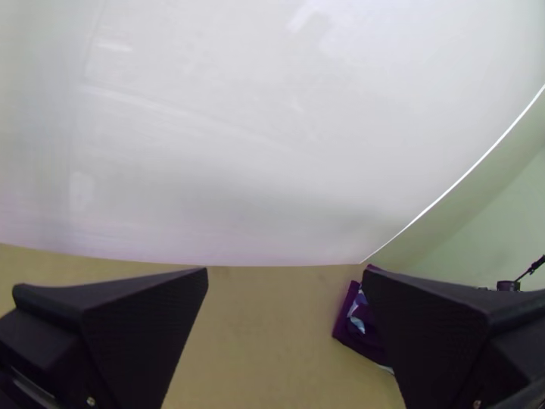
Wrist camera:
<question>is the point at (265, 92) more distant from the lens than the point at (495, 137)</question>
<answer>No</answer>
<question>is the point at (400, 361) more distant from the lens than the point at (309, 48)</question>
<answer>No</answer>
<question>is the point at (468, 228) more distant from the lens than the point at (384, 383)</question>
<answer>Yes</answer>
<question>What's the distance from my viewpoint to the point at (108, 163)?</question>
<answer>0.399 m</answer>
